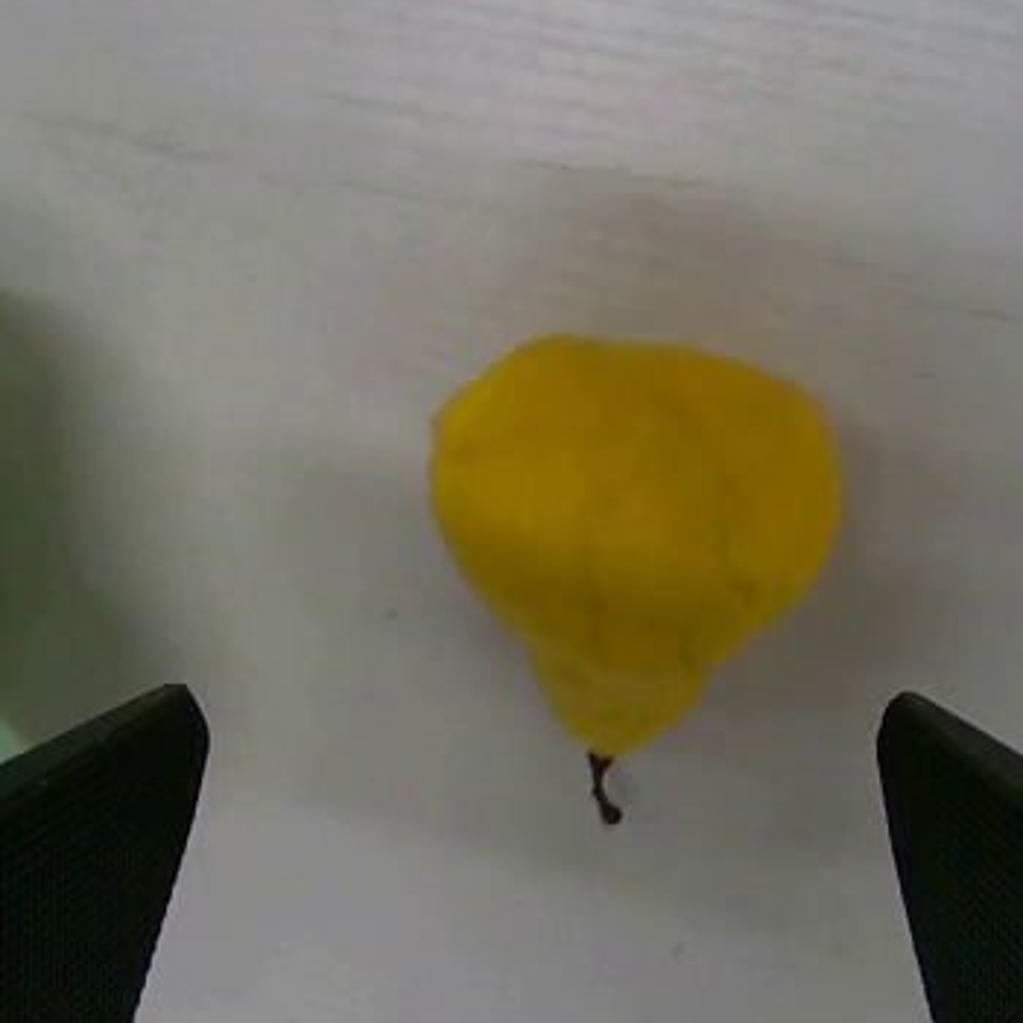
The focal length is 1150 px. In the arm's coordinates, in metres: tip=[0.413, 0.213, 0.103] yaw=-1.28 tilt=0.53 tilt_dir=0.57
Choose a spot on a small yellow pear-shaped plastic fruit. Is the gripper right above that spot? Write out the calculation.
Small yellow pear-shaped plastic fruit: pixel (635, 533)
Going straight down, the gripper lands at: (575, 625)
Gap right in the picture ≈ 0.009 m
Gap up in the picture ≈ 0.017 m
Picture right, in the arm's axes = (cos(yaw), sin(yaw)) = (cos(-1.28), sin(-1.28)) = (0.287, -0.958)
Picture up, in the arm's axes = (-sin(yaw), cos(yaw)) = (0.958, 0.287)
Move = gap right · picture right + gap up · picture up = 0.009 · (0.287, -0.958) + 0.017 · (0.958, 0.287) = (0.019, -0.004) m
New position = tip + move = (0.413, 0.213) + (0.019, -0.004) = (0.432, 0.209) m
Distance to move = √(0.019² + (-0.004)²) = 0.019 m
Lined up (within 0.02 m)? 0.019 < 0.02, so yes
